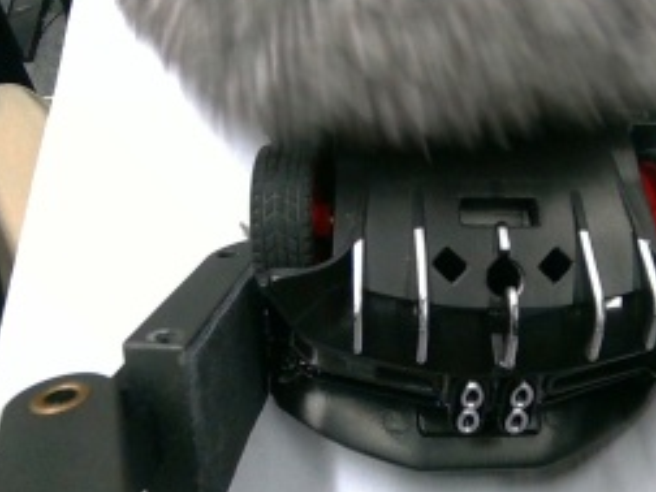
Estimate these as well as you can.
Prompt: Please tell me the depth of the spot at <230, 329> as seen from the camera. Give it in centimeters.
Response: 7.3

Prompt: What is the depth value of the black toy car seen at <485, 259>, in centimeters?
Response: 6.7

Prompt: How much is the distance from the black toy car seen at <485, 259> to the spot at <613, 157>, in centimeters?
Response: 2.3

Prompt: Between the spot at <396, 399> and the cloth seen at <472, 11>, how far is it, in centimeters?
Response: 5.1

Prompt: The spot at <613, 157> is how far from the camera, in centimeters?
Response: 7.1

Prompt: What's the depth of the cloth seen at <472, 11> in this frame, in centimeters?
Response: 6.7

Prompt: Depth comparison between the spot at <97, 68> and the spot at <396, 399>: which is farther?
Response: spot at <97, 68>

Prompt: Please compute the straight-line distance between the spot at <27, 326> and the spot at <386, 204>. Give it in centimeters.
Response: 8.2

